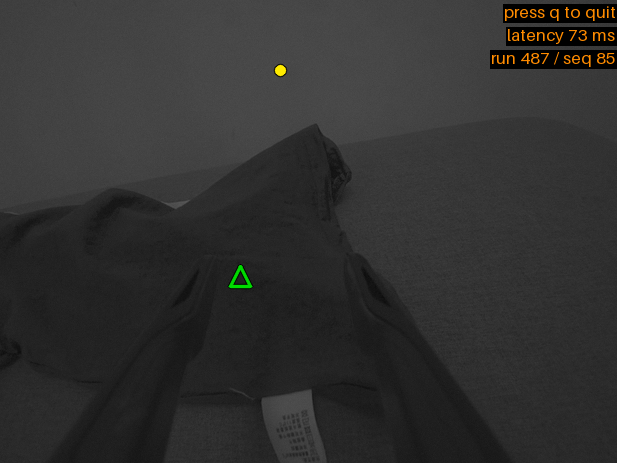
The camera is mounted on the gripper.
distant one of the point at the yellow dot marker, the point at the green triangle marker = point at the yellow dot marker
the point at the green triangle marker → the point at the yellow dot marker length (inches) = 19
